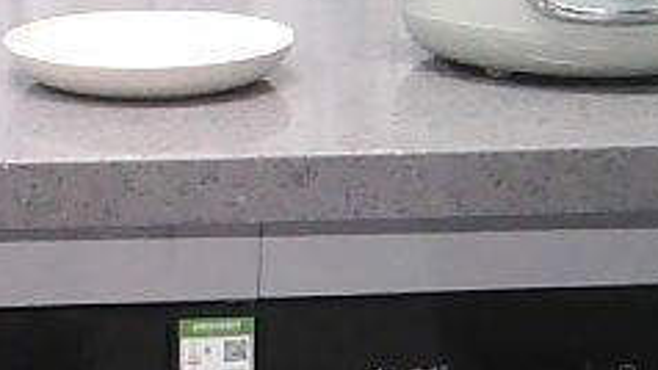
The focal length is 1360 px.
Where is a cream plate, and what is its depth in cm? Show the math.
Position in the image: (167, 70)
Endpoints: (15, 55), (283, 55)
Size in the image = 283 − 15 = 268 px
Physical size ≈ 17.1 cm
Depth = focal length × physical size ÷ size in the image = 1360 × 17.1 ÷ 268 = 86.8 cm
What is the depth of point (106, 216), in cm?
75.4
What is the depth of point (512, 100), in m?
0.84
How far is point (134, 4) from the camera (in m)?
1.22
